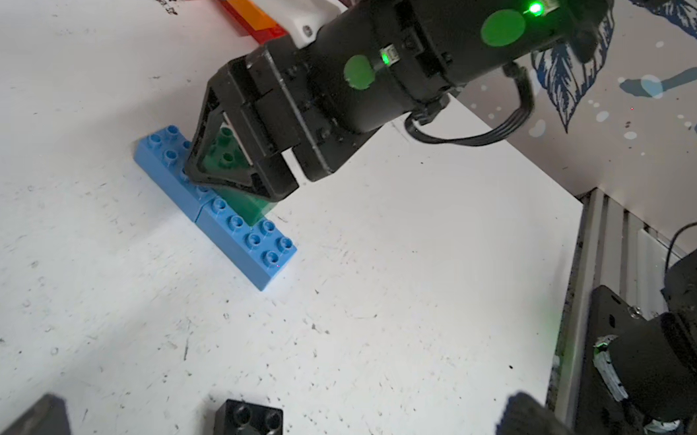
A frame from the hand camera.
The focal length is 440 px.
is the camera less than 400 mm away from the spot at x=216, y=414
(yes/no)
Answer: Yes
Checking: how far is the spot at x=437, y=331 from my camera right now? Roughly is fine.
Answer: 362 mm
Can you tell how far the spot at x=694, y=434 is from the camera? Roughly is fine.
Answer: 443 mm
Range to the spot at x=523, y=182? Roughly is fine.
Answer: 576 mm
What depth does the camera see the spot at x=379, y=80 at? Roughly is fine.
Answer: 200 mm
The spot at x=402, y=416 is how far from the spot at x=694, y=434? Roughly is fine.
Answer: 292 mm
